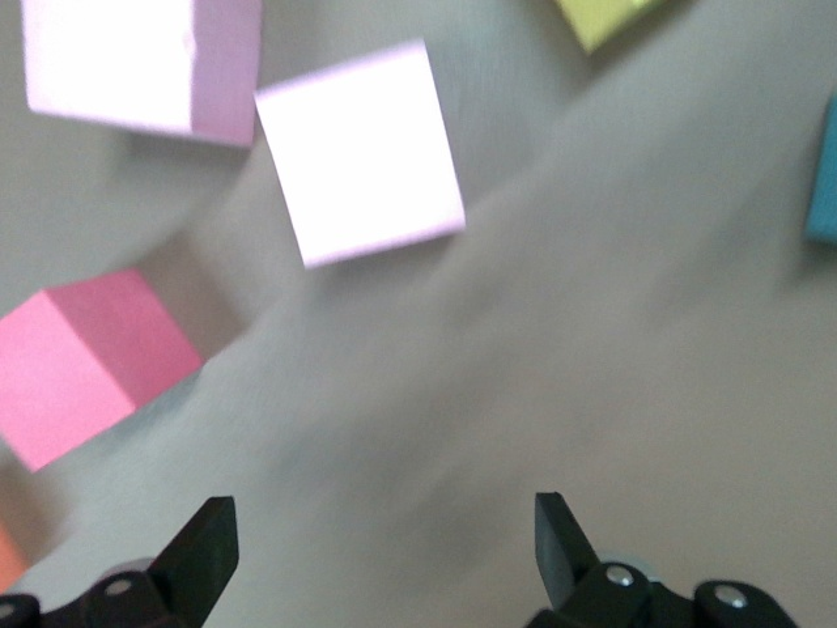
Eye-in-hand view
- sideways and up-down fingertip shift to the red cube at (80, 372): left: 13 cm / up: 3 cm
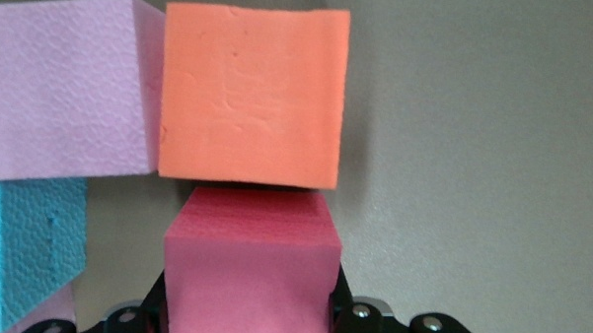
- sideways and up-down fingertip shift to the pink block at (60, 90): left: 6 cm / up: 8 cm
